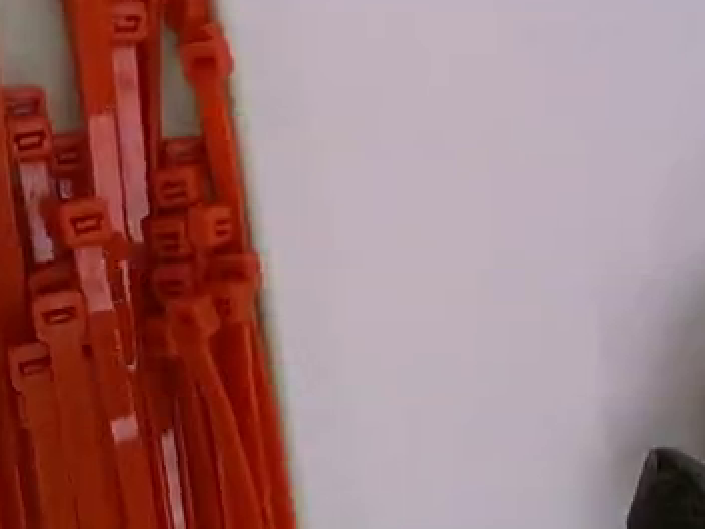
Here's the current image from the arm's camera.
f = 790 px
The approach depth from the fingertips to the tray seen at (x=61, y=49) is about 4 inches.
To center on the tray seen at (x=61, y=49), the arm must translate left.
